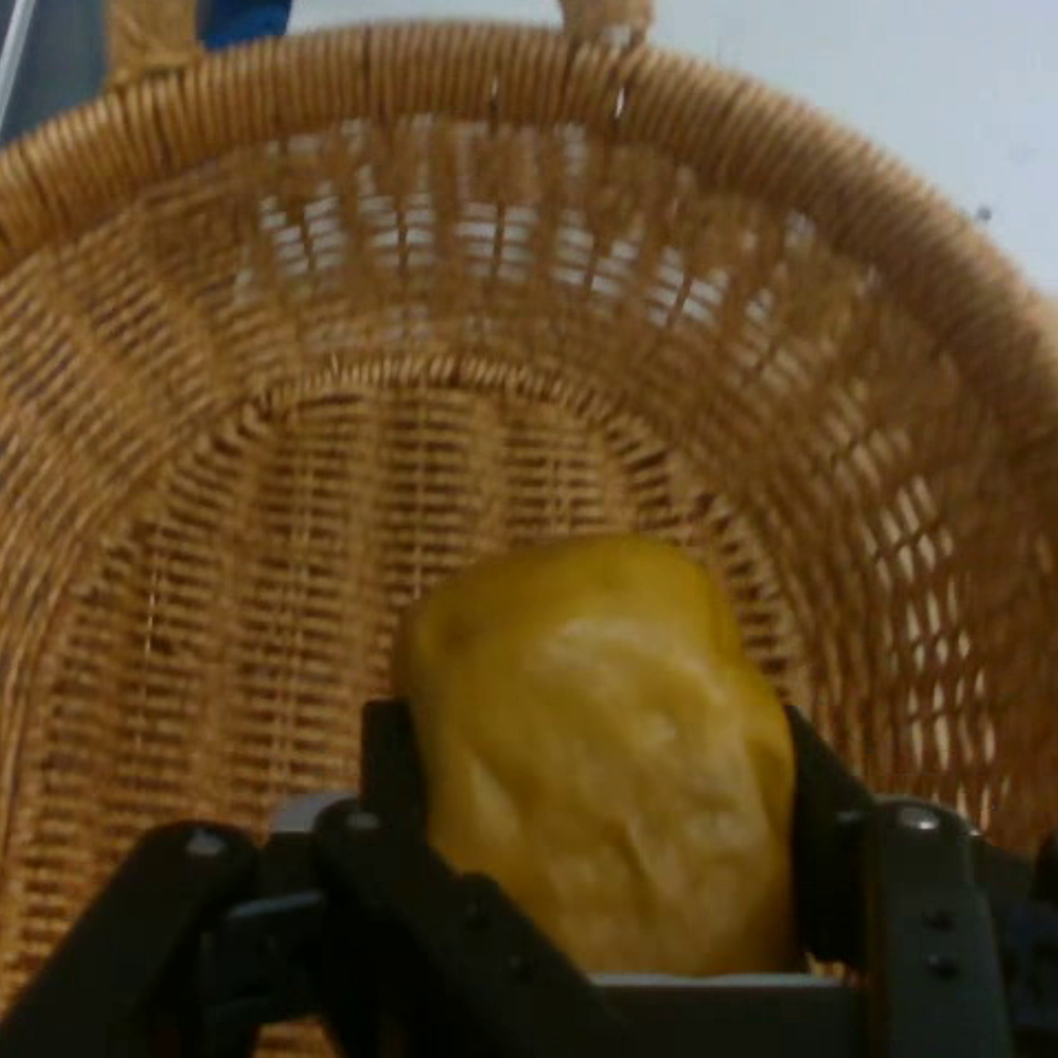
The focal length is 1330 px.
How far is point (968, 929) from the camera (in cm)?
10.9
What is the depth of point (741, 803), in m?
0.15
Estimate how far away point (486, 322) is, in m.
0.31
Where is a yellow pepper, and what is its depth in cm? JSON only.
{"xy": [611, 752], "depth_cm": 14.7}
